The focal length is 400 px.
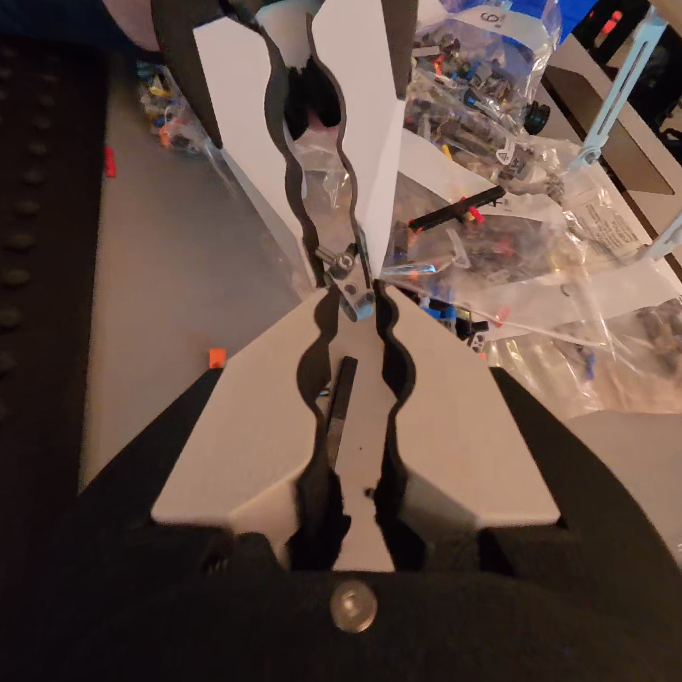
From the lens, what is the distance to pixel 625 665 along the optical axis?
0.04m

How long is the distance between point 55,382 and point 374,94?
173 mm

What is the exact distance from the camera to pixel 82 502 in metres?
0.07

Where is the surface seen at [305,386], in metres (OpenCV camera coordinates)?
(-0.008, 0.010, 0.094)

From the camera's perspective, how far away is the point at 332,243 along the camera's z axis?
0.28 meters

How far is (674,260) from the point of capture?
40.1 cm

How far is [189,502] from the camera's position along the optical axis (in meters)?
0.07

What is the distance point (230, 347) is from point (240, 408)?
146mm

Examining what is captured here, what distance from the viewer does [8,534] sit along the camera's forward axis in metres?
0.15

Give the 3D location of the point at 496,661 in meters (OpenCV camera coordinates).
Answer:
(0.018, 0.036, 0.045)

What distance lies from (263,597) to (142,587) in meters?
0.02

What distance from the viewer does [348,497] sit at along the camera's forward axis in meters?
0.20

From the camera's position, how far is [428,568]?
57 millimetres

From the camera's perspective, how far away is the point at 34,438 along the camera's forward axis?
6.41 inches

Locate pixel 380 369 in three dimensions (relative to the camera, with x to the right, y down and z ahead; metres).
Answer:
(0.025, 0.017, 0.245)

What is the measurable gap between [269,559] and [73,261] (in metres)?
0.20

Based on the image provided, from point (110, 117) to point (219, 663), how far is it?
33.4cm
